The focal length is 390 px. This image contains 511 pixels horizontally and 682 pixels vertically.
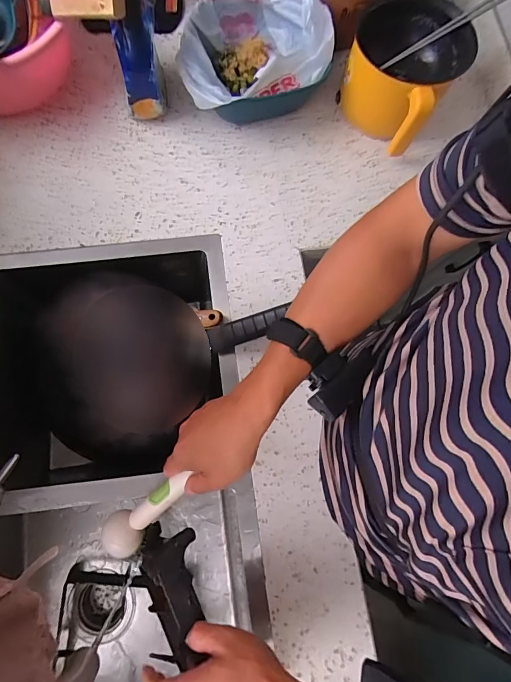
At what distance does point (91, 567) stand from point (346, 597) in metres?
0.434

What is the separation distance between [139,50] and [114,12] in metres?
0.111

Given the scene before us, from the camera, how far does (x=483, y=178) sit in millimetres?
274

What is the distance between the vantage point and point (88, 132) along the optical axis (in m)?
0.602

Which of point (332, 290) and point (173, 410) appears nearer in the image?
point (332, 290)

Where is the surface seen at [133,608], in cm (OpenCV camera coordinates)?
(-21.4, 46.0, 64.9)

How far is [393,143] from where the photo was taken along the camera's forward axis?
0.627 meters

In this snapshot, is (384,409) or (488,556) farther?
(384,409)

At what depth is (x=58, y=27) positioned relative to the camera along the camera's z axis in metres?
0.481

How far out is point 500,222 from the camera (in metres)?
0.287

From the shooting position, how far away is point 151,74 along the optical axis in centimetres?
53.1

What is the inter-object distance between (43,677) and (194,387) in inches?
14.38

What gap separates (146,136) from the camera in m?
0.615

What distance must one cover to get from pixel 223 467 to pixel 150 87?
0.540 metres

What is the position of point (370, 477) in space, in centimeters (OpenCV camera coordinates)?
(9.8, 12.0, 35.9)

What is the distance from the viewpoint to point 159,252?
0.581m

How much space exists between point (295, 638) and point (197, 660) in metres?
0.147

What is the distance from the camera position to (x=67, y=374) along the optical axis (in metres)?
0.515

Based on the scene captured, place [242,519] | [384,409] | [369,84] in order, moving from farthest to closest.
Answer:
[369,84], [242,519], [384,409]

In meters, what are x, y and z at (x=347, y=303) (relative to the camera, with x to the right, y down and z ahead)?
(0.083, -0.036, 0.377)

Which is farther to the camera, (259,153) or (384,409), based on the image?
(259,153)

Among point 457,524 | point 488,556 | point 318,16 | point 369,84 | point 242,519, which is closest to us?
point 488,556
